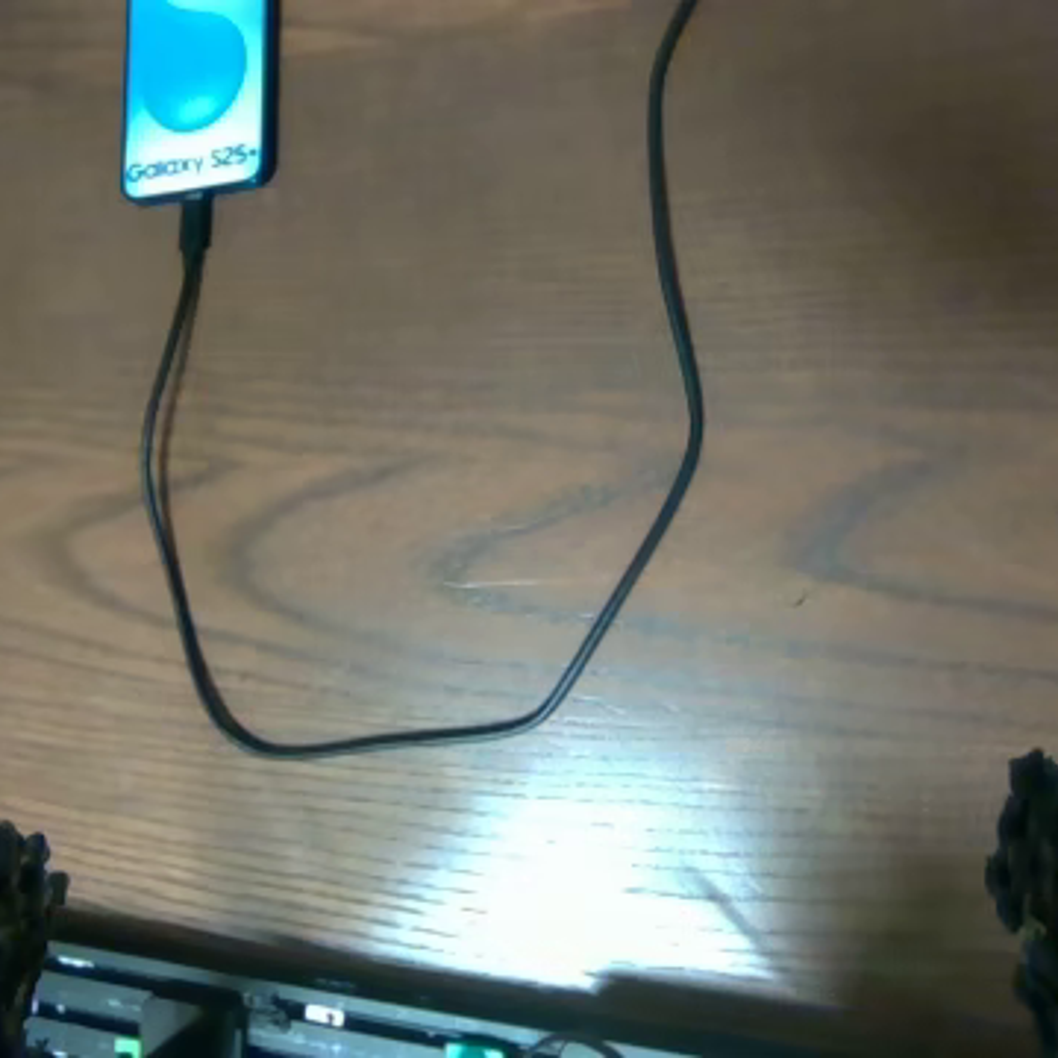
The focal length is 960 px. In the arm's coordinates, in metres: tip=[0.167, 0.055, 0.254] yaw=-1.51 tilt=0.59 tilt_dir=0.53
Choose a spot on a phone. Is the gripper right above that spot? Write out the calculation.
Phone: at (174, 171)
Where the gripper would land: (696, 687)
Error right in the picture ≈ -0.219 m
Error up in the picture ≈ 0.218 m
Picture right, in the arm's axes = (cos(yaw), sin(yaw)) = (cos(-1.51), sin(-1.51)) = (0.061, -0.998)
Picture up, in the arm's axes = (-sin(yaw), cos(yaw)) = (0.998, 0.061)
Move = error right × picture right + error up × picture up = -0.219 × (0.061, -0.998) + 0.218 × (0.998, 0.061) = (0.204, 0.232) m
Goal = tip + move = (0.167, 0.055) + (0.204, 0.232) = (0.371, 0.287) m
Distance to move = √(0.204² + 0.232²) = 0.309 m
Lined up (within 0.02 m)? 0.309 ≥ 0.02, so no
